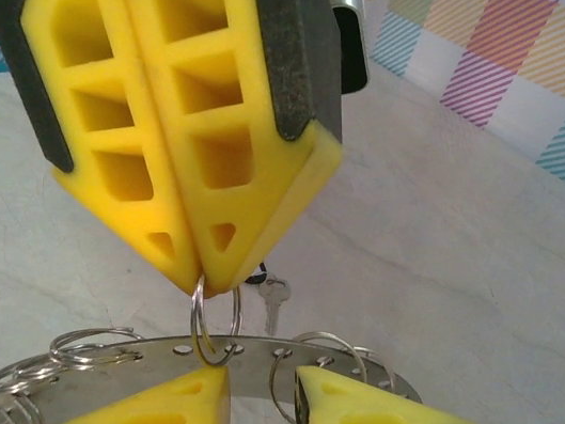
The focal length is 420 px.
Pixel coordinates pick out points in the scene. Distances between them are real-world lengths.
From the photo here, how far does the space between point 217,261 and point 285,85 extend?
3.4 centimetres

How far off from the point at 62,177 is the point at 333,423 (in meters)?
0.06

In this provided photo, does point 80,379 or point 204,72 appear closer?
point 204,72

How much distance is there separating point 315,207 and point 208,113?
353 mm

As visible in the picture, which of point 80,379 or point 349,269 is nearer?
point 80,379

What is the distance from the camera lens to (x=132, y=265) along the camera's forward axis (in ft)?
1.05

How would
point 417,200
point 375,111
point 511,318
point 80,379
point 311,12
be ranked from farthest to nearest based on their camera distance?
1. point 375,111
2. point 417,200
3. point 511,318
4. point 80,379
5. point 311,12

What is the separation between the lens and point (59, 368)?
0.11m

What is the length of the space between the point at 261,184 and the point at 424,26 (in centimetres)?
71.4

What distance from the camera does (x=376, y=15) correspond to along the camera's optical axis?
758 mm

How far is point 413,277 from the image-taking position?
366mm

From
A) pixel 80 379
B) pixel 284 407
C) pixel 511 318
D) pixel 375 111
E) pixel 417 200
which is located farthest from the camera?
pixel 375 111

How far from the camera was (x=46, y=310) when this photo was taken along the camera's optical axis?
0.28 meters

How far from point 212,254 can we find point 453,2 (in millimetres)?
694

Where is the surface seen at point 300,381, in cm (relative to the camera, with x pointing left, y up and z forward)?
(-0.4, -3.4, 8.2)

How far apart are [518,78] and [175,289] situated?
0.53m

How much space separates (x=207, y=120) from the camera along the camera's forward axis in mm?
65

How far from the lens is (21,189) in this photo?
360 mm

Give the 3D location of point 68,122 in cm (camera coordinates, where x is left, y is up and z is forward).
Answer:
(3.6, 1.5, 7.0)

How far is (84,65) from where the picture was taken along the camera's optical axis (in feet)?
0.21

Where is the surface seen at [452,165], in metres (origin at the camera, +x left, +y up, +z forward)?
(-0.207, 0.057, 0.528)

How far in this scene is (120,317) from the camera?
282mm

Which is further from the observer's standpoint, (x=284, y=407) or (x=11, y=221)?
(x=11, y=221)
